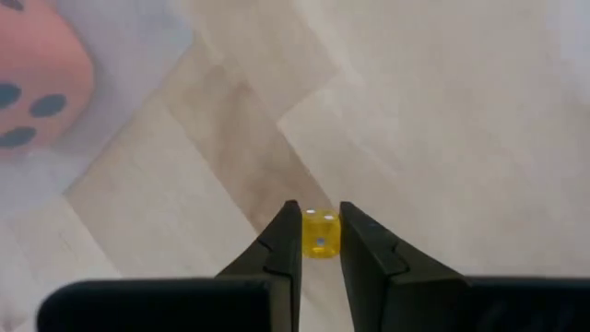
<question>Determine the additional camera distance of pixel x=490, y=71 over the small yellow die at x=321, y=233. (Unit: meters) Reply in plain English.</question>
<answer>Something like 0.057 metres.</answer>
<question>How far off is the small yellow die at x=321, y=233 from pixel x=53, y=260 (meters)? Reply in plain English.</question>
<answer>Best guess: 0.195 metres.</answer>
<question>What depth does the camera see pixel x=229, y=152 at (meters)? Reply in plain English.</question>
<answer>It's about 0.177 metres away.</answer>
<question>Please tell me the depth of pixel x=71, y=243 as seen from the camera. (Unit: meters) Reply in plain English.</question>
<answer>Pixel x=71, y=243 sits about 0.192 metres away.</answer>
